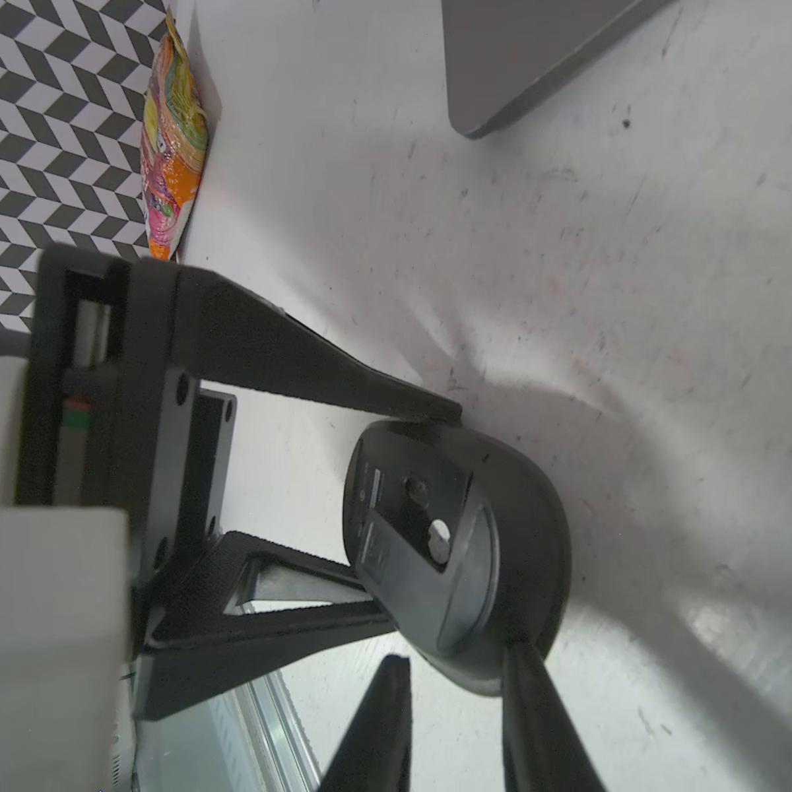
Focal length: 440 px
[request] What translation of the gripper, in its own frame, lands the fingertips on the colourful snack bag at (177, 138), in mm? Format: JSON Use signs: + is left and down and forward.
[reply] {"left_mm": 173, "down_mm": -107, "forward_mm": 308}
